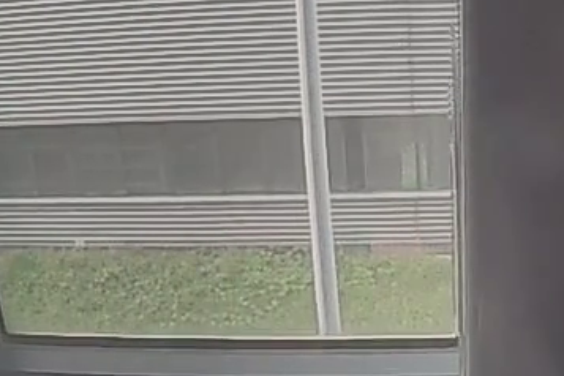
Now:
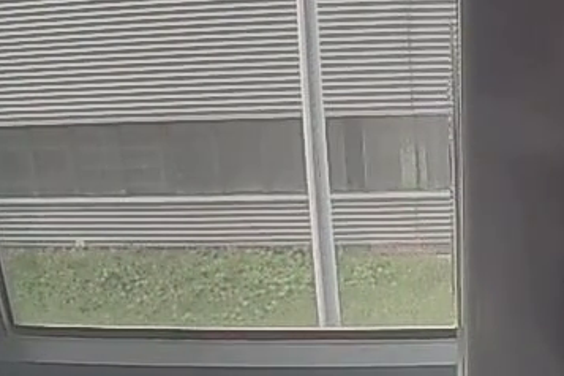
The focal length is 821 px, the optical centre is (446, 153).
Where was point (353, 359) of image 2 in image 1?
[352, 368]
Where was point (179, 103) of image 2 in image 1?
[175, 107]
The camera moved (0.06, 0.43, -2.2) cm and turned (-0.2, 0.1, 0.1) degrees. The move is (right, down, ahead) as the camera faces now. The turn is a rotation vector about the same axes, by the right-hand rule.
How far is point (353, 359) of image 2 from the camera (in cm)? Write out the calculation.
In image 1: (352, 368)
Lens distortion: small
Without the rotation = (352, 368) rotated by (0.2, -0.1, -0.1) degrees = (351, 365)
Disparity in y = 365 - 359 = 6 px, too small to triangulate
Depth ~ 115.4 cm
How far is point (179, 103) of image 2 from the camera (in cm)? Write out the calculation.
In image 1: (175, 107)
Lens distortion: too large to triangulate
Depth ~ 108.8 cm
